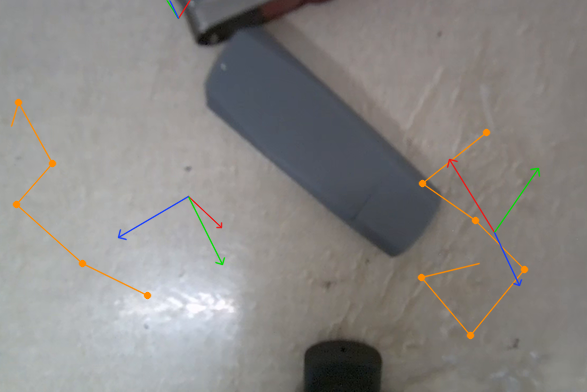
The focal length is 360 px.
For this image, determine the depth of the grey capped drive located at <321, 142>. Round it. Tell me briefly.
The grey capped drive located at <321, 142> sits about 3 in away.
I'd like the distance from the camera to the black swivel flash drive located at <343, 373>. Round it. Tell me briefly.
Roughly 3 in.
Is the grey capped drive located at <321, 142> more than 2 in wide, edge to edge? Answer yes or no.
No.
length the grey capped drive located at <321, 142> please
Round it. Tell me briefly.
Probably 2 in.
